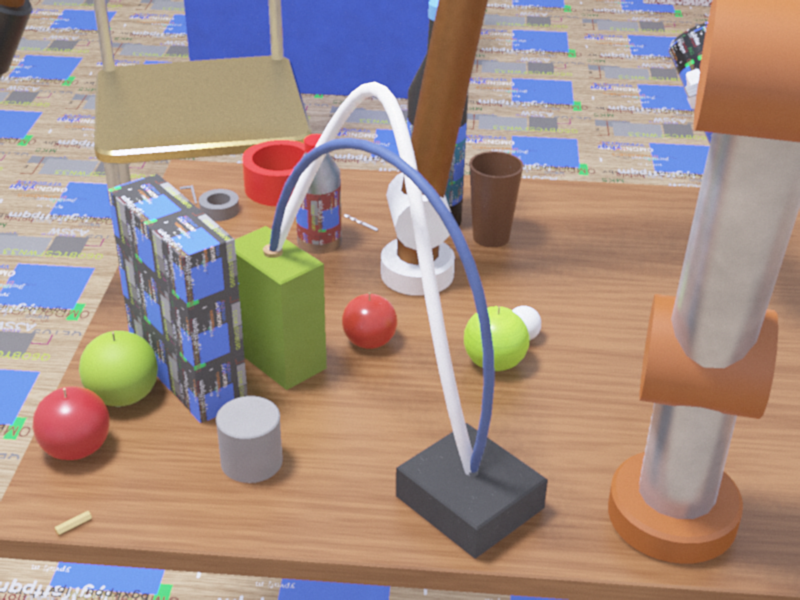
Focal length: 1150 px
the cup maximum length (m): 0.12
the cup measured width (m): 0.06
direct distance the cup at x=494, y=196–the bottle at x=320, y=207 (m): 0.22
